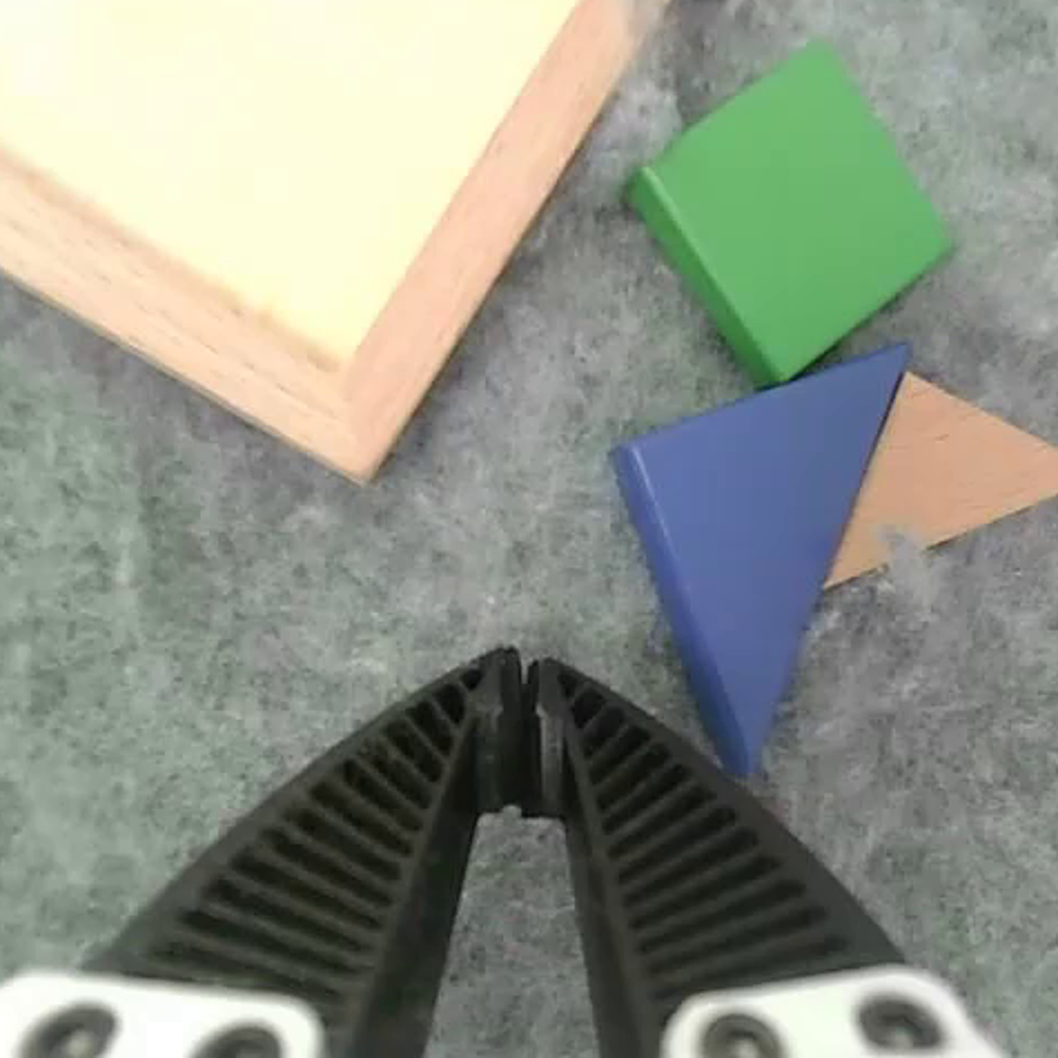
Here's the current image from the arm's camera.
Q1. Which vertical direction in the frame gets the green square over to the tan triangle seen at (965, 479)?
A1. down

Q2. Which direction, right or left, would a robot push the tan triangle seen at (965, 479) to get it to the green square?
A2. left

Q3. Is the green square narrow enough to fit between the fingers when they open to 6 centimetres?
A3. yes

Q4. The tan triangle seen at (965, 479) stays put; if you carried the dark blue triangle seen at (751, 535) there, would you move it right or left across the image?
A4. right

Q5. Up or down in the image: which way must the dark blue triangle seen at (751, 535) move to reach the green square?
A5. up

